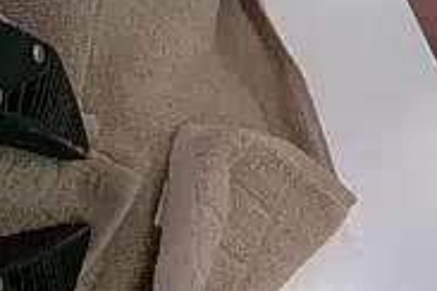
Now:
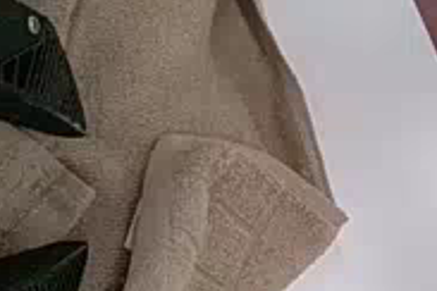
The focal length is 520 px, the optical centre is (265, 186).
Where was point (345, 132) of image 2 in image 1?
[344, 123]
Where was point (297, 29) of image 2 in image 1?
[295, 27]
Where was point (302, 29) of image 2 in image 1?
[300, 26]
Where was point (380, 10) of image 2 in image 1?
[373, 6]
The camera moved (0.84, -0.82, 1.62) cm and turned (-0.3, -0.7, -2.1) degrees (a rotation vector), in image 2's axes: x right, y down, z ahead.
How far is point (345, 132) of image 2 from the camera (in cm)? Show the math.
In image 1: (344, 123)
Lens distortion: small
Without the rotation = (344, 123) rotated by (0.3, 0.7, 2.1) degrees = (353, 123)
Shift in y = 123 − 132 = -9 px, too small to triangulate
Depth by eye ≈ 36.3 cm
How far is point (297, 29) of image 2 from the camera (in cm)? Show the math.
In image 1: (295, 27)
Lens distortion: small
Without the rotation = (295, 27) rotated by (0.3, 0.7, 2.1) degrees = (307, 25)
Shift in x = 307 − 297 = 10 px
Pixels from centre = 307 − 265 = 42 px
Depth = (focal length × move right − pixels from centre × move ahead) / shift = (520 × 0.84 − 42 × 1.62) / 10 = (436.8 − 68.04) / 10 = 368.76 / 10 = 36.9 cm
